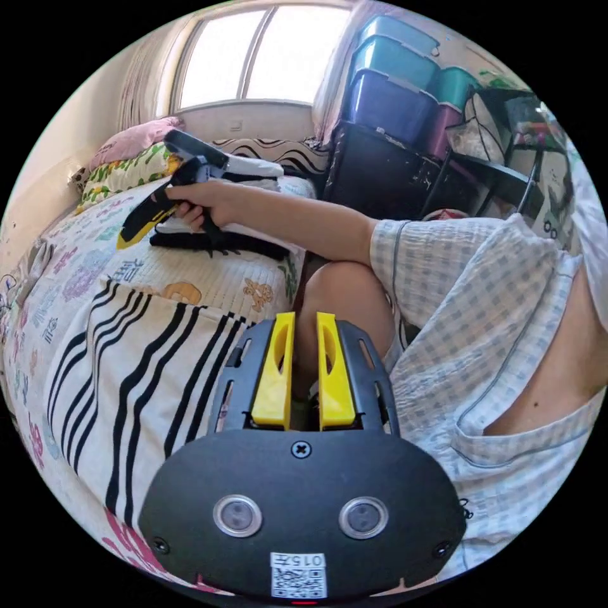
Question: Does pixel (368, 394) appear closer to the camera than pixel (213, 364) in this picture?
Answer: yes

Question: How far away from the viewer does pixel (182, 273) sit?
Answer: 25.4 cm

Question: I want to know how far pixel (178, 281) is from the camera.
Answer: 24.0 cm

